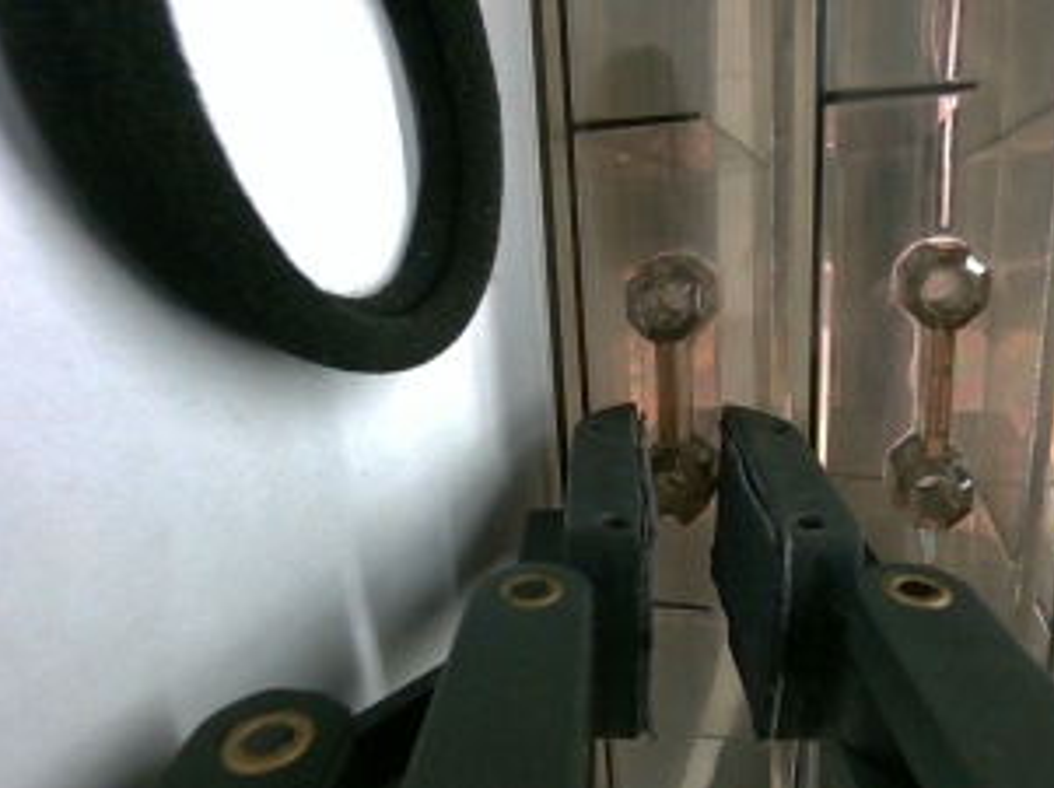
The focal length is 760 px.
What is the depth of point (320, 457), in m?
0.065
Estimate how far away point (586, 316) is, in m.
0.109
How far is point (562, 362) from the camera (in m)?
0.111
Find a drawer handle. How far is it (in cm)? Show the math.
Location: (670, 372)
Endpoints: (672, 253), (672, 516)
Size in the image = 516 - 253 = 263 px
Real size ≈ 3.2 cm
Depth = focal length * real size / size in the image = 760 * 3.2 / 263 = 9.2 cm
